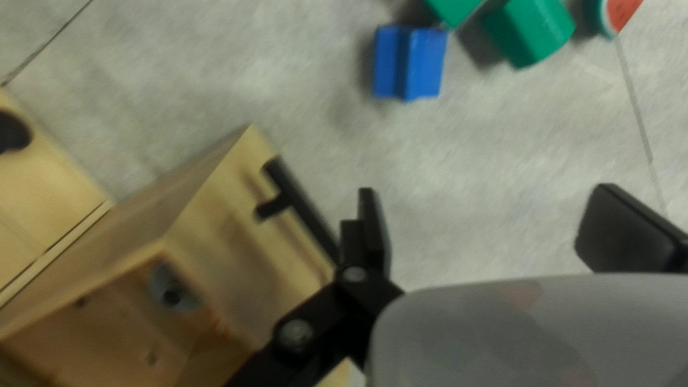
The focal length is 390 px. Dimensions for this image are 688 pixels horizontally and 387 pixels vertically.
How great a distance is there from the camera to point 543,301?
7.7cm

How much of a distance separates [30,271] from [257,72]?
7.97 inches

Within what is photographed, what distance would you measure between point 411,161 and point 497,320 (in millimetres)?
239

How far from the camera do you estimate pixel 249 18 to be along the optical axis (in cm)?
26.4

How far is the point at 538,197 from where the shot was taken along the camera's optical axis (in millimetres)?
310

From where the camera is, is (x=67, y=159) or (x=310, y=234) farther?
(x=67, y=159)

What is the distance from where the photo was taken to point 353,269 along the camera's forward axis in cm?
10.9

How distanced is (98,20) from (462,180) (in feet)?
0.965

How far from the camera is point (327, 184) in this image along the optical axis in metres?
0.324

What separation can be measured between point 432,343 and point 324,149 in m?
0.247

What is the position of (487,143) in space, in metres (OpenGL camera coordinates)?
(0.110, 0.040, -0.292)

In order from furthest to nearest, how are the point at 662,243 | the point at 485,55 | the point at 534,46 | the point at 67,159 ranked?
the point at 67,159, the point at 485,55, the point at 534,46, the point at 662,243

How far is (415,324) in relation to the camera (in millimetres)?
74

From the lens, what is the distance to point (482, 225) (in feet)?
1.077

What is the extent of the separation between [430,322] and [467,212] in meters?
0.264

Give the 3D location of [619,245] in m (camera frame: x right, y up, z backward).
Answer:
(0.096, -0.017, -0.133)

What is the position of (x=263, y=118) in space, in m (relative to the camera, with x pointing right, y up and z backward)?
(-0.061, 0.061, -0.300)

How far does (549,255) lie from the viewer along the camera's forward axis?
1.106 feet

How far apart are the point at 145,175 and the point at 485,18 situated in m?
0.292

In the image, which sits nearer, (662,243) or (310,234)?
(662,243)

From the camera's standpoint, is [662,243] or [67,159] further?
[67,159]

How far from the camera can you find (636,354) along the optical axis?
66 mm

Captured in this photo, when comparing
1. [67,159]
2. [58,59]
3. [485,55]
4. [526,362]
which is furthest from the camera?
[67,159]
